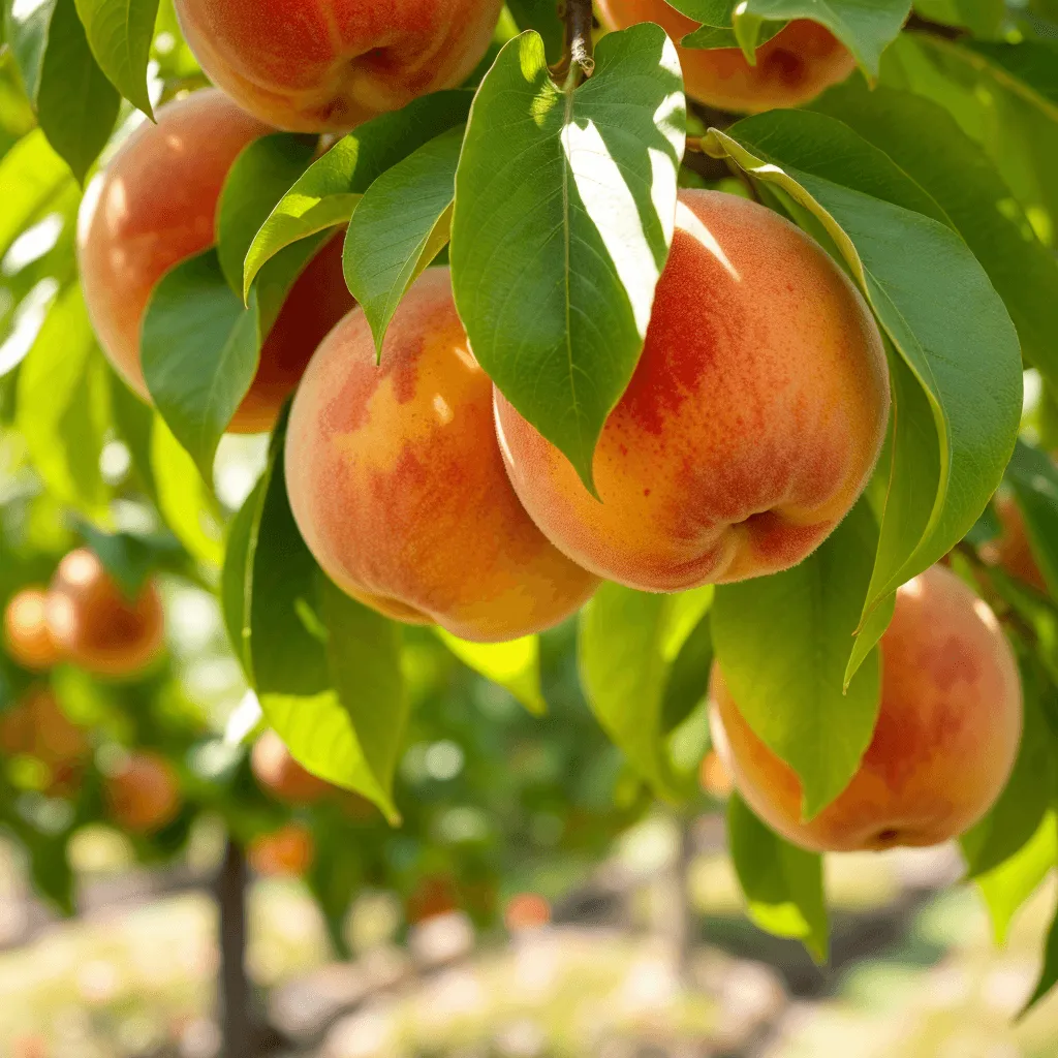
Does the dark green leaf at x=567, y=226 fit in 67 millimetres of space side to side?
yes
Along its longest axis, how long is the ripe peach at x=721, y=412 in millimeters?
The actual length of the ripe peach at x=721, y=412 is close to 75 millimetres.
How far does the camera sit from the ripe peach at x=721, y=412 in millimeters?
Measured from the camera, the ripe peach at x=721, y=412 is 348 millimetres away.
